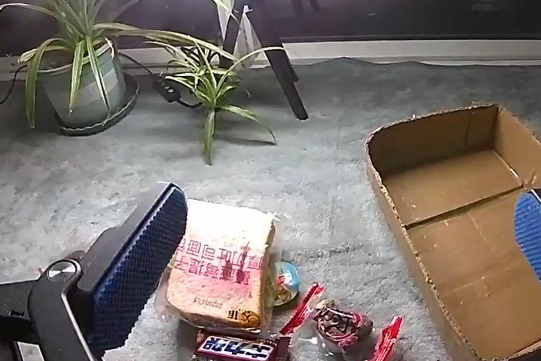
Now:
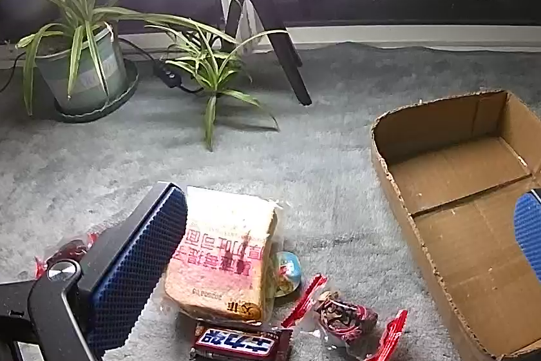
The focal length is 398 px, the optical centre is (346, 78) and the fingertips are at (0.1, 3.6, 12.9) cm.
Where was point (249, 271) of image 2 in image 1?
[248, 280]
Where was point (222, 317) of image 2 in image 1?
[223, 325]
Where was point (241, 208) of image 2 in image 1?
[241, 220]
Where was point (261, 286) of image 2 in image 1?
[260, 295]
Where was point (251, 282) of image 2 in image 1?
[250, 290]
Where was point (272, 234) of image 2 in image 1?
[270, 245]
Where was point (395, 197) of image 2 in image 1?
[389, 209]
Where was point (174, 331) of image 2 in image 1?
[175, 339]
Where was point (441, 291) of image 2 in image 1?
[434, 298]
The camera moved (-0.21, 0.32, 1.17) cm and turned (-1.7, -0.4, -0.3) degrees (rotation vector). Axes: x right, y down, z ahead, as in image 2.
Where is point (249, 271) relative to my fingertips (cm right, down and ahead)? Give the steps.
In image 1: (248, 280)
Lens distortion: too large to triangulate
Depth by eye: about 28.5 cm
Right of the camera: about -7.8 cm
Down from the camera: about 15.4 cm
From the fingertips = (right, down, depth) - fingertips = (-7.8, 15.4, 28.5) - (0.1, 3.6, 12.9) = (-7.9, 11.8, 15.6) cm
Between the fingers? no
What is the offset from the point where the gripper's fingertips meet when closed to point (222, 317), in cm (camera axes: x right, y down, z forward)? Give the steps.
In image 1: (223, 325)
Lens distortion: too large to triangulate
Depth by eye: about 25.6 cm
Right of the camera: about -9.6 cm
Down from the camera: about 18.5 cm
From the fingertips = (right, down, depth) - fingertips = (-9.6, 18.5, 25.6) - (0.1, 3.6, 12.9) = (-9.7, 14.9, 12.7) cm
Between the fingers? no
